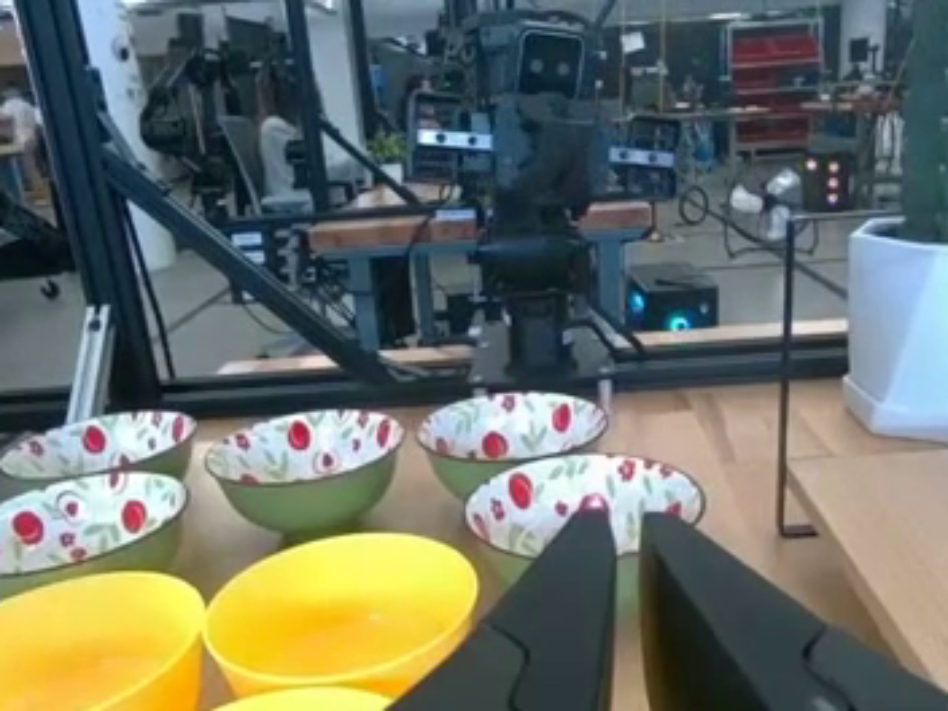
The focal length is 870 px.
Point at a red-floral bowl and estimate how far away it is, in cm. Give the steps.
Location: (130, 440)
Opposite edges: (6, 451), (191, 444)
Span in the image = sqrt((191 - 6)^2 + (451 - 444)^2) = 185 px
Actual span: about 13.3 cm
Distance from the camera = focal length * actual span / span in the image = 870 * 13.3 / 185 = 62.5 cm
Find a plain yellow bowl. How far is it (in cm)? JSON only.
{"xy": [76, 653], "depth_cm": 43.9}
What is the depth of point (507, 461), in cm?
52.0
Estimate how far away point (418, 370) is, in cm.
84.2
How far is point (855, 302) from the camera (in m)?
0.66
